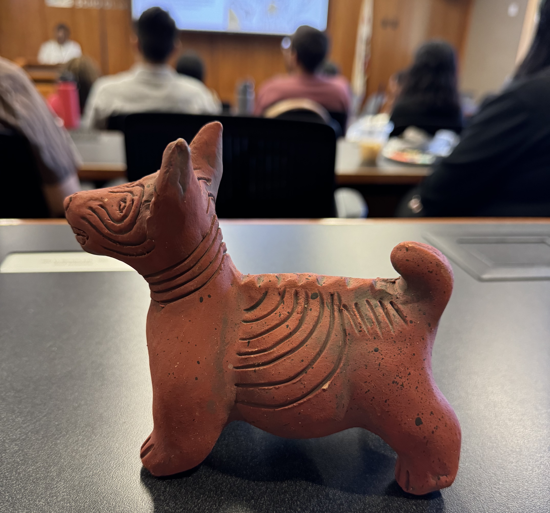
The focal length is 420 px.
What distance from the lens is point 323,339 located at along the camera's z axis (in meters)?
0.43

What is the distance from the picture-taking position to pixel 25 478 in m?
0.46

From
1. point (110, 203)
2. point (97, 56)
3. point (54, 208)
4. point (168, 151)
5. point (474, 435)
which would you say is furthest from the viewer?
point (97, 56)

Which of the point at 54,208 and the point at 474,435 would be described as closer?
the point at 474,435

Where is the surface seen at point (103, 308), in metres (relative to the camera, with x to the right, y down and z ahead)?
(-0.31, 0.09, 0.78)

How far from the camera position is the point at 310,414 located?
16.9 inches

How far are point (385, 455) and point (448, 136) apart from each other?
1931mm

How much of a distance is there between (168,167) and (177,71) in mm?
3665

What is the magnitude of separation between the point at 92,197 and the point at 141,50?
81.0 inches

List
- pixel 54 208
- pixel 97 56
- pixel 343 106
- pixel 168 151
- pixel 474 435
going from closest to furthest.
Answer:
pixel 168 151 < pixel 474 435 < pixel 54 208 < pixel 343 106 < pixel 97 56

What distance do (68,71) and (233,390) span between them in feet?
11.2

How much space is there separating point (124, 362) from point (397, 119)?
86.2 inches

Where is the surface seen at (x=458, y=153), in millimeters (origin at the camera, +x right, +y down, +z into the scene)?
(600, -339, 1392)

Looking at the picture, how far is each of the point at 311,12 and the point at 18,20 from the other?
12.2 feet

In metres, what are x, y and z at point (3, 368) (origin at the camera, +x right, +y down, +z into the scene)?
(-0.40, 0.17, 0.63)

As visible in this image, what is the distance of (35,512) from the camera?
1.40 ft

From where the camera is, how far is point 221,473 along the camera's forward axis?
19.1 inches

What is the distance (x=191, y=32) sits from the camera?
567 cm

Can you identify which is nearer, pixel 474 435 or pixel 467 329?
pixel 474 435

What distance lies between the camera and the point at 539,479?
0.49m

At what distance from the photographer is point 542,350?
710 mm

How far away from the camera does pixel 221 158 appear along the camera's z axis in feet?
1.64

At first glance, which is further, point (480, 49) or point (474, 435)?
point (480, 49)
